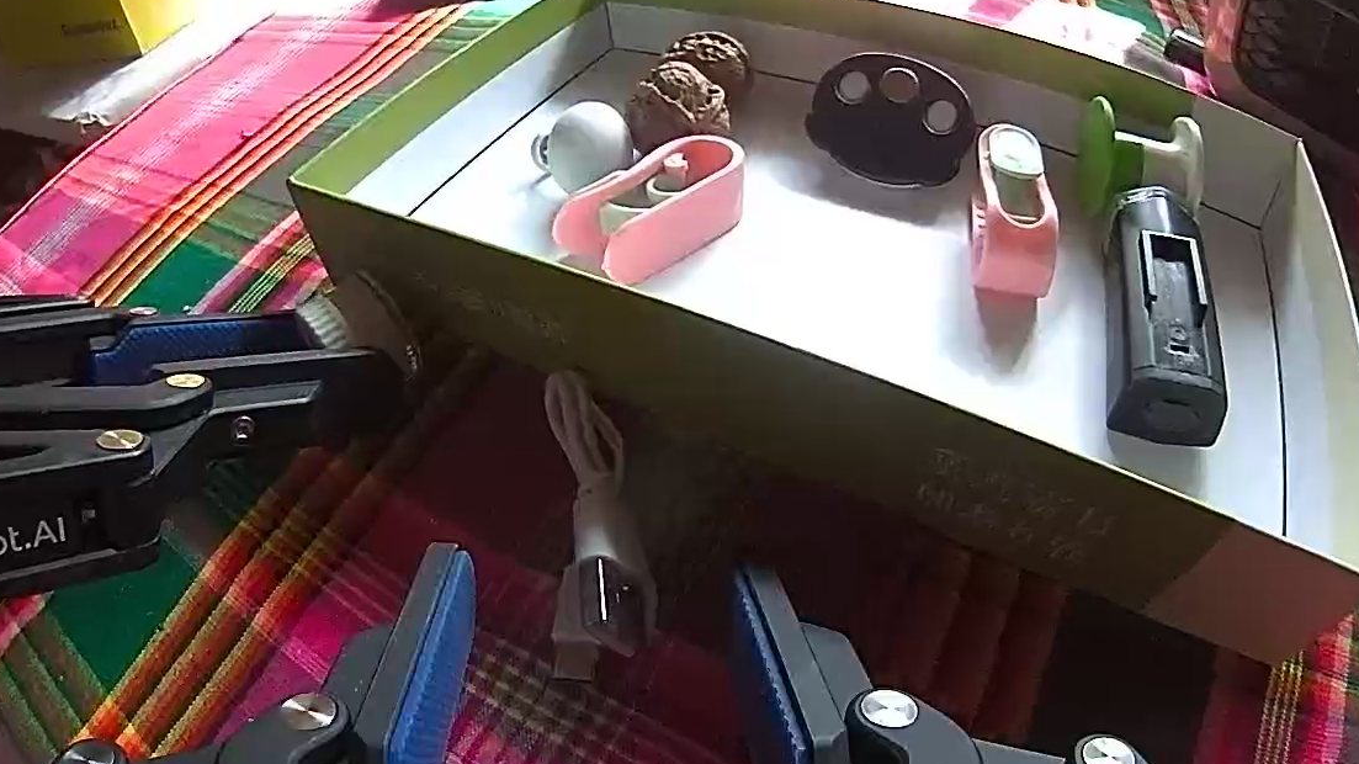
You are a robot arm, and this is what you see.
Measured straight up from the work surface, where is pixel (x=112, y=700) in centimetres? 0.0 cm
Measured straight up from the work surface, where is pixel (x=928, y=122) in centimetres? 1.8 cm
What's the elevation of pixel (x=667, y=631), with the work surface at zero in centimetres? 0.0 cm
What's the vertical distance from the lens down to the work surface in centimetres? 12.5 cm
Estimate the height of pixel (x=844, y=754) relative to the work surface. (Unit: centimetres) 4.1 cm
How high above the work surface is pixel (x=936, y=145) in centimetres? 1.5 cm
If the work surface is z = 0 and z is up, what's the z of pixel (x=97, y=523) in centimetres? 5.6 cm
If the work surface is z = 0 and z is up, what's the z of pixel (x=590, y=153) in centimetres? 2.0 cm
